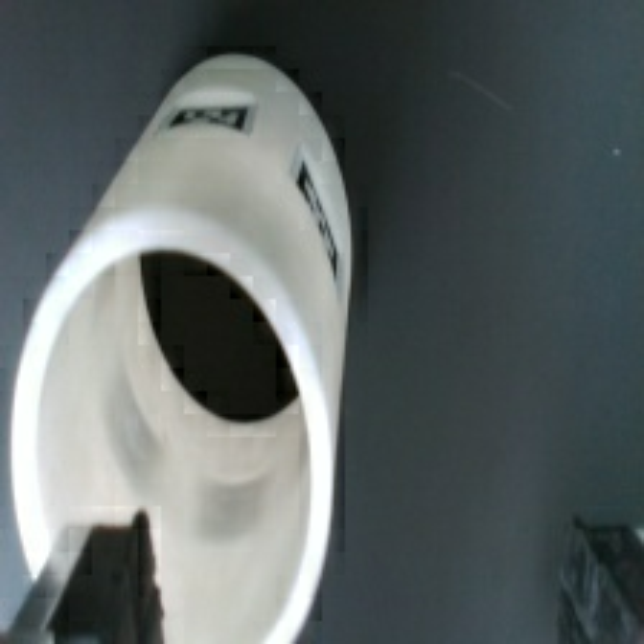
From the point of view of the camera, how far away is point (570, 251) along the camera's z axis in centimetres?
19.1

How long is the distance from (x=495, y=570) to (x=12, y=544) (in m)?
0.219

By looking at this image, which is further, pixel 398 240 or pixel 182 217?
pixel 398 240

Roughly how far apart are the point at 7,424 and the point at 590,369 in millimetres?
251

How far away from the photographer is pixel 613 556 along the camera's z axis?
0.076 metres

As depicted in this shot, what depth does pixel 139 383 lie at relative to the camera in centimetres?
15.2

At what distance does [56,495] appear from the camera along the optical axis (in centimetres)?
9.7

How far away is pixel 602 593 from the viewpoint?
2.92 inches

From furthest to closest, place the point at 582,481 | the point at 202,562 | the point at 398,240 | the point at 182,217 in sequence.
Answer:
the point at 582,481 > the point at 398,240 > the point at 202,562 > the point at 182,217

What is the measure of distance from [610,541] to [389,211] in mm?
118

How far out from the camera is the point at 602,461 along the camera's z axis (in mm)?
208

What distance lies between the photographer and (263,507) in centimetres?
14.3

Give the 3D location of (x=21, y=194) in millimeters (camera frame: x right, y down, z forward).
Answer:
(-118, -27, 177)

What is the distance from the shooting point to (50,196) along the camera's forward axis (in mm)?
177

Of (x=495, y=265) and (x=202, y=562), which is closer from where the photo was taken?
(x=202, y=562)

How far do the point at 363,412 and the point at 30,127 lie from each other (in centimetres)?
14.6

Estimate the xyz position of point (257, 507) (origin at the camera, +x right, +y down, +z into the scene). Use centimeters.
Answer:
(-2.2, 3.4, 14.4)

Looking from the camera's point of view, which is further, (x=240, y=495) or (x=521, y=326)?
(x=521, y=326)

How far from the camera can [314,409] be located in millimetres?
87

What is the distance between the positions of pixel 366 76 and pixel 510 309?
8.3 cm

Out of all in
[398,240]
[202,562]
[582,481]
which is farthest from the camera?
[582,481]

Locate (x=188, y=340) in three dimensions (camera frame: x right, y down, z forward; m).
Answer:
(-0.057, 0.006, 0.189)

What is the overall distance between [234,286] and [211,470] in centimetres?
4.7
